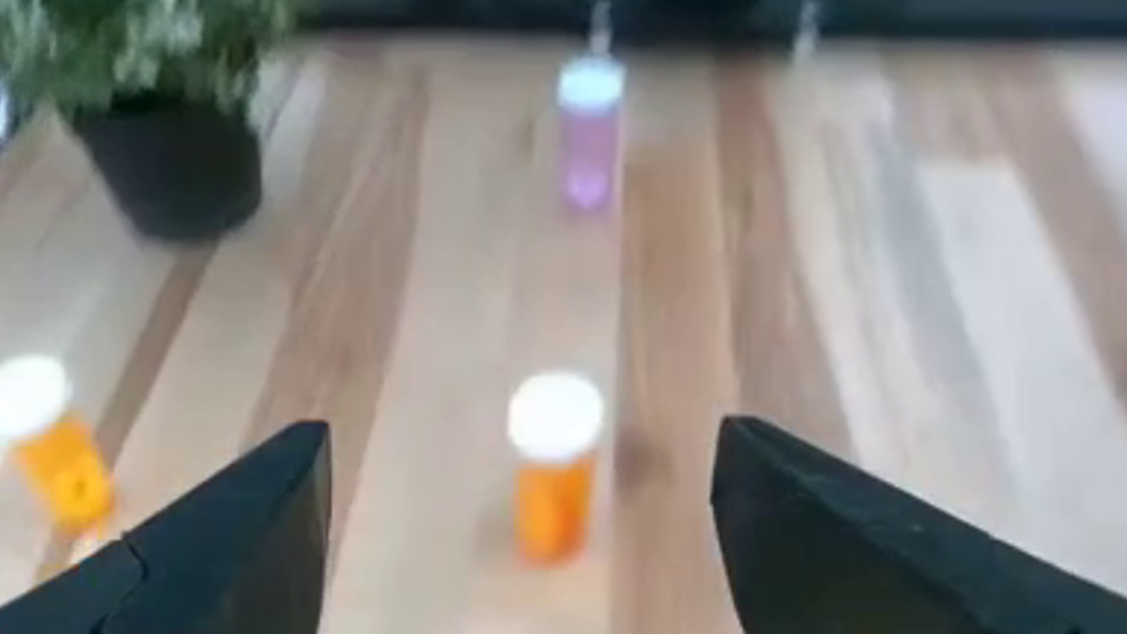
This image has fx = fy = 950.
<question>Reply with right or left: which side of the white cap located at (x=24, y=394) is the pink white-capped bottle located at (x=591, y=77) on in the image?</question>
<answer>right</answer>
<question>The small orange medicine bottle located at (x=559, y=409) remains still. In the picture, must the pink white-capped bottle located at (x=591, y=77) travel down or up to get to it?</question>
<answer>down</answer>
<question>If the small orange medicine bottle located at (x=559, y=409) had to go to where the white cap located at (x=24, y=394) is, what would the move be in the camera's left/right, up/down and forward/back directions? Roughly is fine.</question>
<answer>left by 161 millimeters / up by 2 millimeters / forward by 20 millimeters</answer>
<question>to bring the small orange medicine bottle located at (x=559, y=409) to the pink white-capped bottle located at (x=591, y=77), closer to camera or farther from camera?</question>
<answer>farther</answer>
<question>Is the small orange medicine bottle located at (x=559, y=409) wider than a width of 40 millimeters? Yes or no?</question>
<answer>no</answer>
